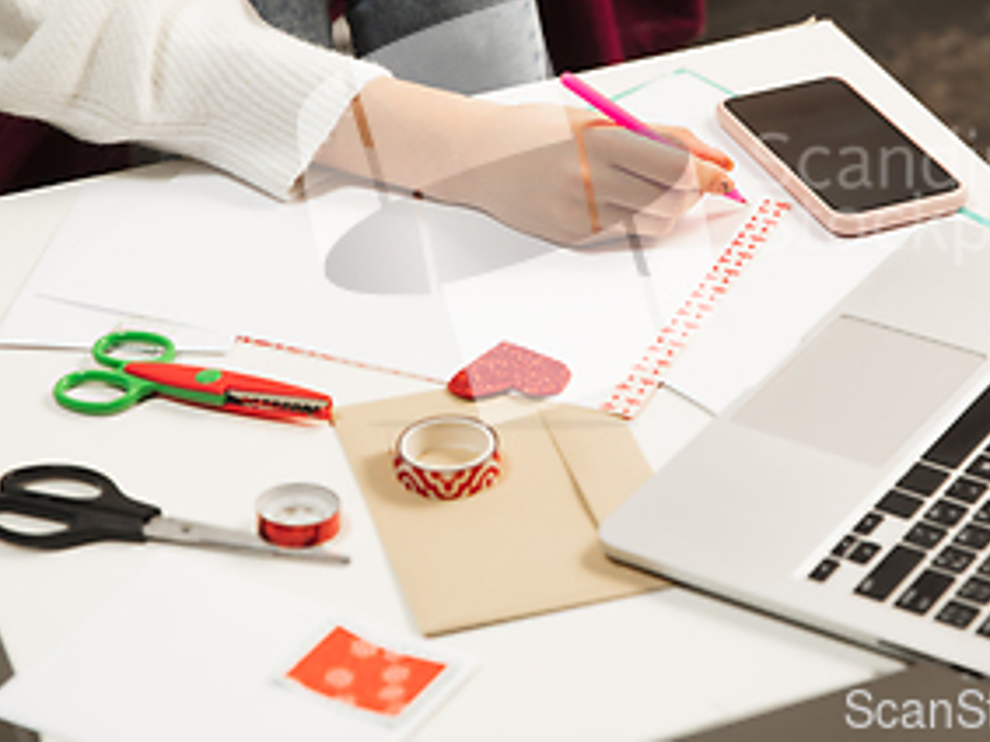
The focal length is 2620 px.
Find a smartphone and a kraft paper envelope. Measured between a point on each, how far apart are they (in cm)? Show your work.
Smartphone: at (841, 155), depth ≈ 143.8 cm
Kraft paper envelope: at (501, 519), depth ≈ 117.8 cm
Gap in the image plane ≈ 23.4 cm
Depth gap = 143.8 - 117.8 = 26.0 cm
Total distance = √(gap in the image plane² + depth gap²) = √(23.4² + 26.0²) = 35.0 cm
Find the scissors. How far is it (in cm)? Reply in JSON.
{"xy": [106, 516], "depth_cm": 116.9}
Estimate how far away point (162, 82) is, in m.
1.433
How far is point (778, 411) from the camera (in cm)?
123.8
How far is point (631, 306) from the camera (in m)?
1.328
